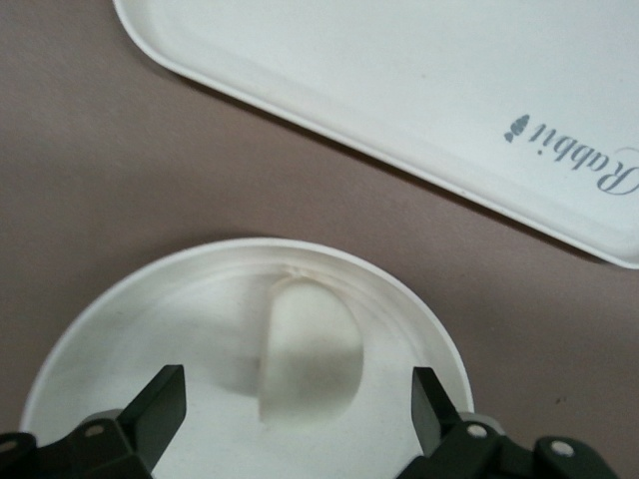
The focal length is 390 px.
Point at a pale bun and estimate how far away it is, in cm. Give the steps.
Pixel: (305, 344)
Endpoints: (307, 422), (318, 282)
Size in the image = sqrt((318 - 307)^2 + (422 - 282)^2) = 140 px
Real size ≈ 6.2 cm
Distance = focal length * real size / size in the image = 390 * 6.2 / 140 = 17.3 cm
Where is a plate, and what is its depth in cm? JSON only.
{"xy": [151, 330], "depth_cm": 17.4}
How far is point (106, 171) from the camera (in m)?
0.171
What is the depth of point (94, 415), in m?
0.161
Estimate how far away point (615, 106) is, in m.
0.193
